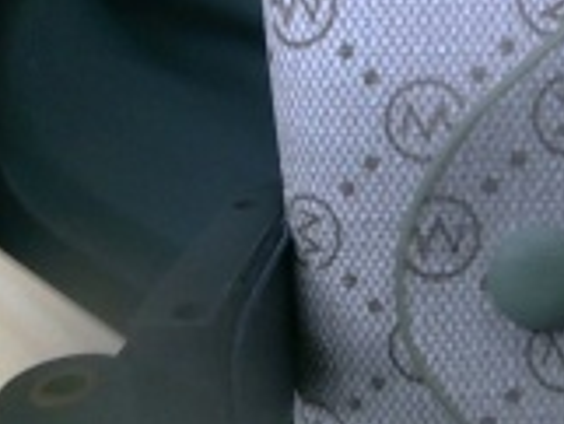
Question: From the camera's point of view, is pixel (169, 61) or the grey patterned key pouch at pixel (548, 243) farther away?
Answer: pixel (169, 61)

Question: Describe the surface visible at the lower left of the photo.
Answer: A small patch of a plain, pale cream or beige surface is visible there.

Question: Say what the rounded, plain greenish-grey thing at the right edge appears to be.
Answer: It looks like a round button or snap fastener on the patterned item.

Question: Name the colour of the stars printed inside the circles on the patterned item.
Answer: They aren't stars; the circles contain a zigzag, letter-like mark.

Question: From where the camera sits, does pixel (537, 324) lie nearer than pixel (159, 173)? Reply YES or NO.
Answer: YES

